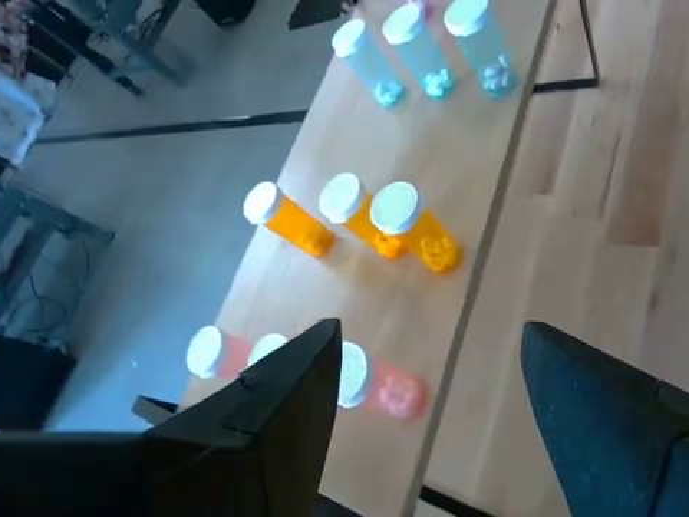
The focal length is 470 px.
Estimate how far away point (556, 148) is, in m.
0.443
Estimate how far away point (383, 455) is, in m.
0.241
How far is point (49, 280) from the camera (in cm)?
284.6
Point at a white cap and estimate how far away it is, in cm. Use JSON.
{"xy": [396, 208], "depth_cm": 22.6}
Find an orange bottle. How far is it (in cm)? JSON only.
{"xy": [272, 210], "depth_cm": 28.2}
